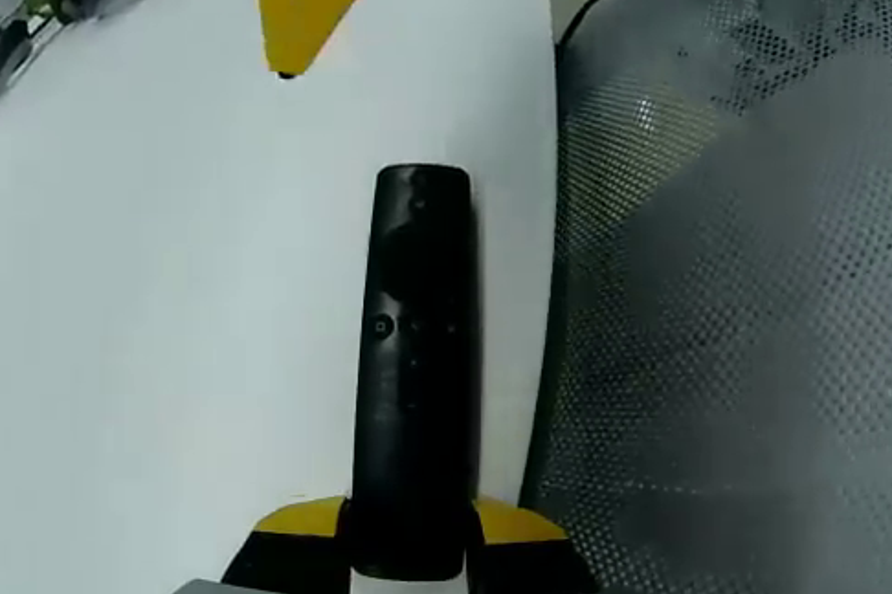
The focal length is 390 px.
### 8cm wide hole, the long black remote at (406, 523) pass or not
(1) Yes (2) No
(1) Yes

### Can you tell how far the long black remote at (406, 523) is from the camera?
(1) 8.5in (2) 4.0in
(2) 4.0in

